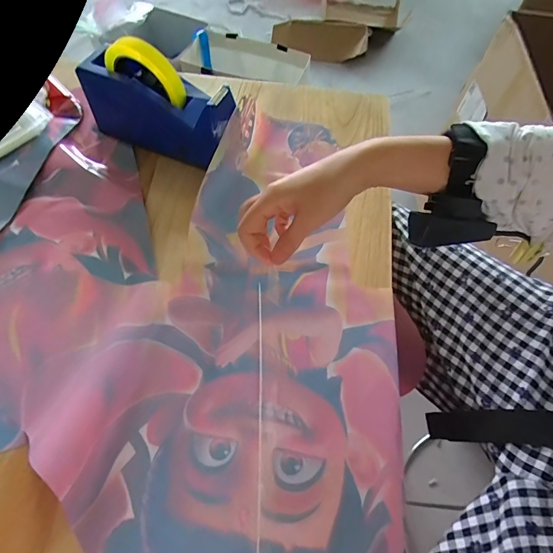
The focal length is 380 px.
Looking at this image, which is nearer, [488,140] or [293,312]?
[488,140]

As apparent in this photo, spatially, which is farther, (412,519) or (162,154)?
(412,519)

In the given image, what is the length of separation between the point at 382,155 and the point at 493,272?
23.2 centimetres

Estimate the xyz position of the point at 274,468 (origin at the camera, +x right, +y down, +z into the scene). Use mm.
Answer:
(-2, 176, 352)

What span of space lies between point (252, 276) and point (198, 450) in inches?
7.57

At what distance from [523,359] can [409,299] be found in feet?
0.471

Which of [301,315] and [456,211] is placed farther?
[301,315]

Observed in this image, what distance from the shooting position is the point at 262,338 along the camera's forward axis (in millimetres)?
414

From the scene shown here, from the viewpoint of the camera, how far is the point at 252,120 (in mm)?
562

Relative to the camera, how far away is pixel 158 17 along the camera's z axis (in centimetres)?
124.5

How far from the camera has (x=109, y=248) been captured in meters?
0.464

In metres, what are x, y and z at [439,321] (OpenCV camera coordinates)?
(0.194, 0.054, 0.457)

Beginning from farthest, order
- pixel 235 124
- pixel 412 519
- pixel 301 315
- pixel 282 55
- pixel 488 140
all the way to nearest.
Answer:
pixel 282 55 → pixel 412 519 → pixel 235 124 → pixel 301 315 → pixel 488 140

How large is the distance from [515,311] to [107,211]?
0.499m

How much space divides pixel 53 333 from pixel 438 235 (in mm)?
407

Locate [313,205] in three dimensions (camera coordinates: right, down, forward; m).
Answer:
(0.033, -0.064, 0.342)

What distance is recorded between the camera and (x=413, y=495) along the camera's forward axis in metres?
0.835

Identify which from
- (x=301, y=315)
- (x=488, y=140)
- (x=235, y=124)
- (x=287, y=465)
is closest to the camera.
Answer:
(x=488, y=140)

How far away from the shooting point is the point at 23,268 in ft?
1.493

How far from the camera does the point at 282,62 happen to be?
49.08 inches

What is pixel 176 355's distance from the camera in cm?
40.3

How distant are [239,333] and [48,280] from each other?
0.236 metres

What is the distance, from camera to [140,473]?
350 millimetres
